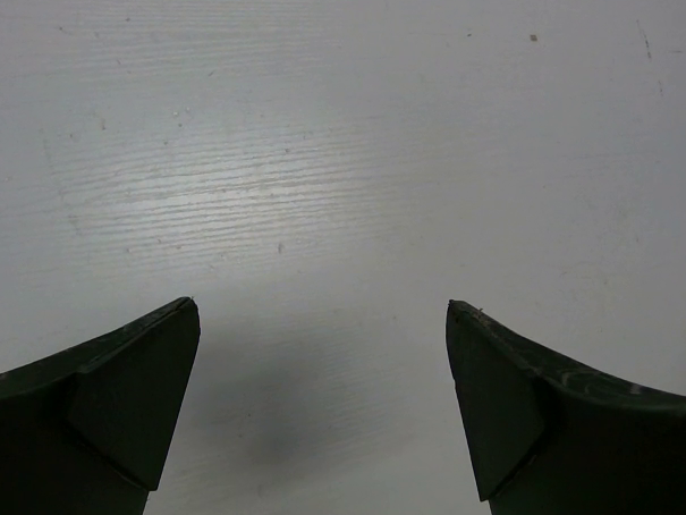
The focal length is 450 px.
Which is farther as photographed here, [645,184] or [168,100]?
[645,184]

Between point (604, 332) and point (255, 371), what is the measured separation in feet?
0.889

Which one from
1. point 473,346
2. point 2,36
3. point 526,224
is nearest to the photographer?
point 473,346

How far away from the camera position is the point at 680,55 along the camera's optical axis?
14.90 inches

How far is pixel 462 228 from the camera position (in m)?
0.318

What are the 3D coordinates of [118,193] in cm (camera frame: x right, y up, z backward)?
(-13.2, 3.8, -25.8)

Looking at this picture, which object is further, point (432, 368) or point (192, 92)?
point (432, 368)

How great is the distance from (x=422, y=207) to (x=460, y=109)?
0.078 meters

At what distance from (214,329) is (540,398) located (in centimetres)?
22.3

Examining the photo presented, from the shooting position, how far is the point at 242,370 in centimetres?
27.4

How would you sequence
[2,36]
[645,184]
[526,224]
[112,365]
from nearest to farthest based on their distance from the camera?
[112,365], [2,36], [526,224], [645,184]

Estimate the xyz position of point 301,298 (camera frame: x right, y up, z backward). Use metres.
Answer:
(-0.027, -0.026, -0.286)

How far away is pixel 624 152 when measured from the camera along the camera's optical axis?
360 millimetres

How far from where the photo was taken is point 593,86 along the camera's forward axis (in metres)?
0.353

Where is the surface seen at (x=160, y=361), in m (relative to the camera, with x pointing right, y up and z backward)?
(-0.049, -0.028, -0.117)

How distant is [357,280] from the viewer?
0.296 meters

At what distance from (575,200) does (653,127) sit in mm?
102

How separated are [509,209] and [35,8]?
32.6 cm

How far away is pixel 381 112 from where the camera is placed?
30.3 cm

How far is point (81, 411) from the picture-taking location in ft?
0.267

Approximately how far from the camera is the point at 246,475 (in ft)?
0.898

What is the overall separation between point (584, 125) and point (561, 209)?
0.232 feet

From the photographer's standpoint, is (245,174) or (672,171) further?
(672,171)
